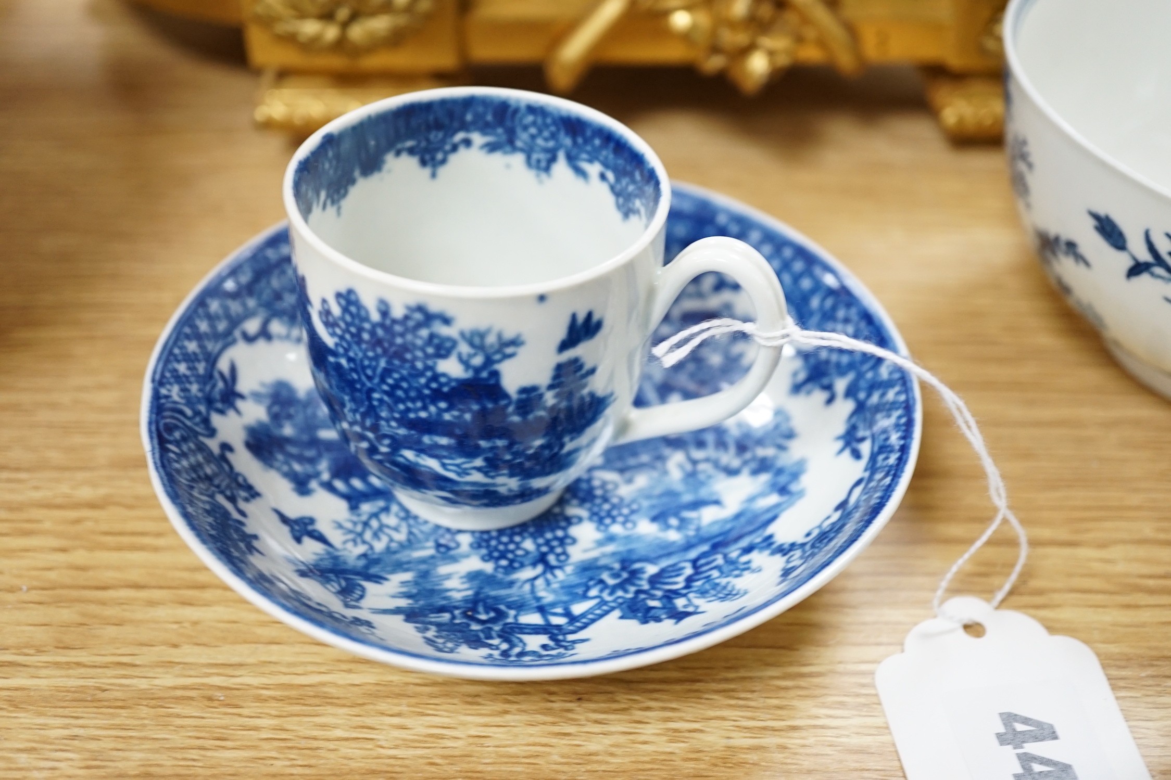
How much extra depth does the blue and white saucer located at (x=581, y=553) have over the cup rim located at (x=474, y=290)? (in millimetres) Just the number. 39
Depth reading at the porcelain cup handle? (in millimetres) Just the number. 259
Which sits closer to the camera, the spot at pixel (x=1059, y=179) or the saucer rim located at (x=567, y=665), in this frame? saucer rim located at (x=567, y=665)
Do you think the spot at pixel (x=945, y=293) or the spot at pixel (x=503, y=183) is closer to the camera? spot at pixel (x=503, y=183)
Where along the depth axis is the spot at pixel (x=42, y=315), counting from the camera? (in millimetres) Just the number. 319
